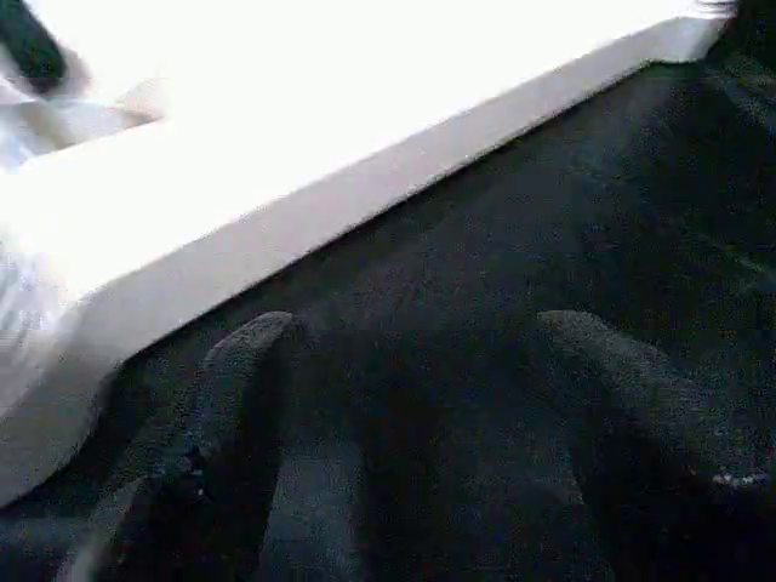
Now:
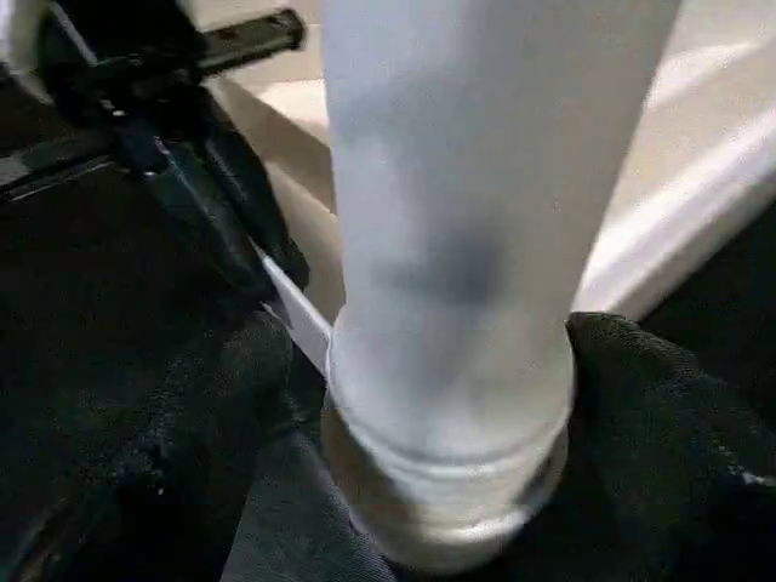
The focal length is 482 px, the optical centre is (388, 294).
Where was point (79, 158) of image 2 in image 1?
out of view
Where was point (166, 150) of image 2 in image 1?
out of view
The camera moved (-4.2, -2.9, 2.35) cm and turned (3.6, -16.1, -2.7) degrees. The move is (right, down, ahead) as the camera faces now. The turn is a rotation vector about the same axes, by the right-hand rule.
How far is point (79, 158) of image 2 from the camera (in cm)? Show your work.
Match in image 1: out of view, so can't triangulate
Depth ~ 27.7 cm
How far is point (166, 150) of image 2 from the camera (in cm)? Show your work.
Match in image 1: out of view, so can't triangulate
Depth ~ 18.3 cm
